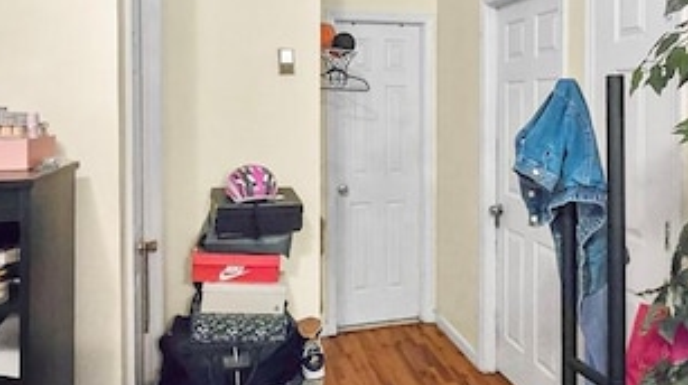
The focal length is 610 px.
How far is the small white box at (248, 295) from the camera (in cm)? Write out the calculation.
Edge pixels: (199, 300), (288, 296)
Actual size ~ 32.7 cm
Apparent size = sqrt((288 - 199)**2 + (300 - 296)**2) = 89 px
Depth = focal length * actual size / apparent size = 610 * 32.7 / 89 = 224.1 cm
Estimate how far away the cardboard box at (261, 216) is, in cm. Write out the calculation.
Edge pixels: (208, 214), (303, 213)
Actual size ~ 36.1 cm
Apparent size = sqrt((303 - 208)**2 + (214 - 213)**2) = 95 px
Depth = focal length * actual size / apparent size = 610 * 36.1 / 95 = 231.8 cm
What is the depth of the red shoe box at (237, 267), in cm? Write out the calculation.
Edge pixels: (190, 266), (283, 272)
Actual size ~ 34.5 cm
Apparent size = sqrt((283 - 190)**2 + (272 - 266)**2) = 93 px
Depth = focal length * actual size / apparent size = 610 * 34.5 / 93 = 226.3 cm
